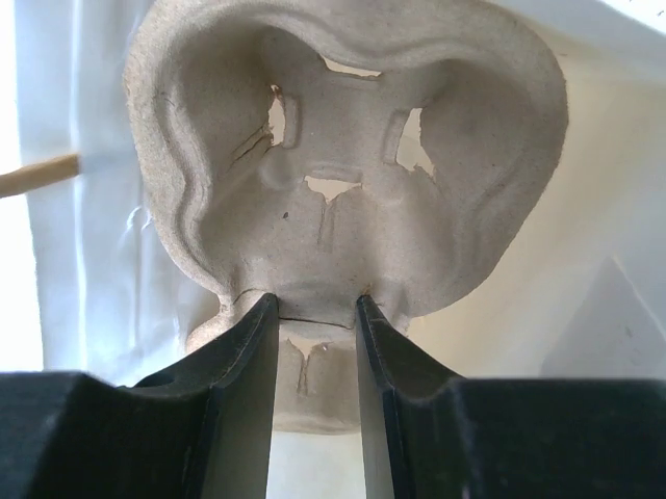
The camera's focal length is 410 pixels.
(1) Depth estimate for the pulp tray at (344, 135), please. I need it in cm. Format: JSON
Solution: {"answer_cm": 14}
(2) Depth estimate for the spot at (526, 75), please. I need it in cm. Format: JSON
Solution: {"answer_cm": 9}
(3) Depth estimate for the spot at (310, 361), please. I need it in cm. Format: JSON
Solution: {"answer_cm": 17}
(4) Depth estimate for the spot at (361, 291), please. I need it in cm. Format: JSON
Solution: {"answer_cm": 14}
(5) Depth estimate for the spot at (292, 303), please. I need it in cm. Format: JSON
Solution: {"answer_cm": 15}
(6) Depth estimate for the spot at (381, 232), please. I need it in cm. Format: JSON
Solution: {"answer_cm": 15}
